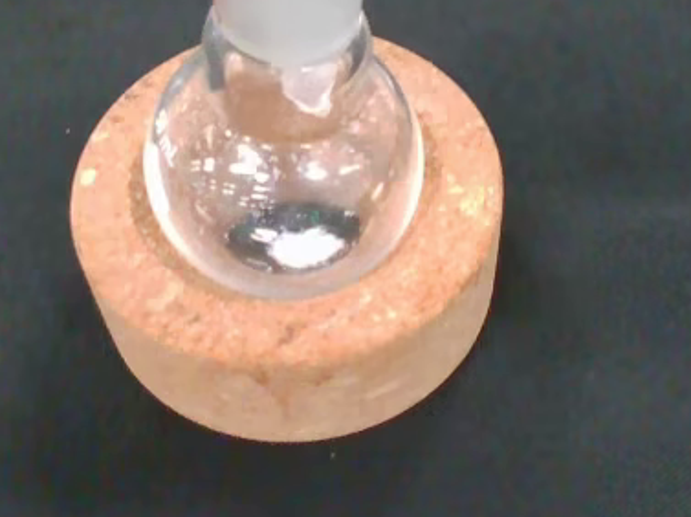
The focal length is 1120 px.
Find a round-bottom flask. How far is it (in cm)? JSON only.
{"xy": [283, 154], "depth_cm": 18.2}
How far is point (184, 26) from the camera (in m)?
0.268
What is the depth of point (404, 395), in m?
0.199
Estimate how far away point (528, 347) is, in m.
0.213
